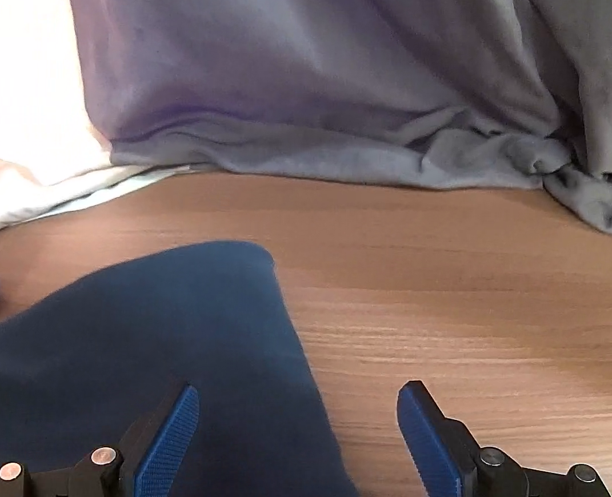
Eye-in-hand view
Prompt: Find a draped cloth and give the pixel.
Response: column 351, row 67

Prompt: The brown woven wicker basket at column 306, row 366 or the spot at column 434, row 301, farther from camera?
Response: Not in view.

